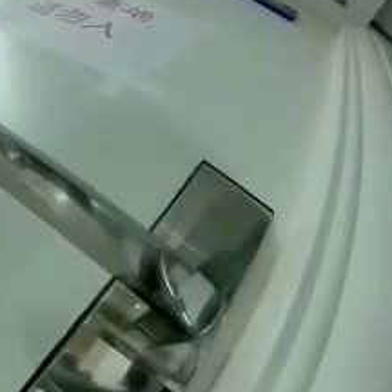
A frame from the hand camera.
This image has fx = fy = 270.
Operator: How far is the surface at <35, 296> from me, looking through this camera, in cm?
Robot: 12.7
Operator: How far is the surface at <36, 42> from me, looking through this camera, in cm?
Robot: 26.6
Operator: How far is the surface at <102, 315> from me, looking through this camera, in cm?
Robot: 13.3
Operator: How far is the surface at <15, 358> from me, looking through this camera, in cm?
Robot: 10.3
